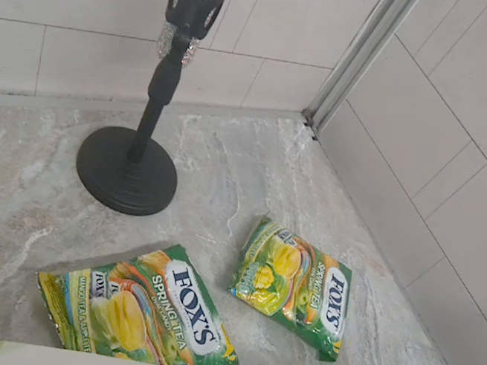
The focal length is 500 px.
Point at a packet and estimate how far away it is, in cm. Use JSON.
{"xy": [132, 309], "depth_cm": 44.8}
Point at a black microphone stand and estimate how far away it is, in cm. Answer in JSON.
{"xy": [122, 163], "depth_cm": 55.2}
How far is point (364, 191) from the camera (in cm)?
81.0
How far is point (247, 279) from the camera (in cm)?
55.1
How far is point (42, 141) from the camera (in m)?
0.53
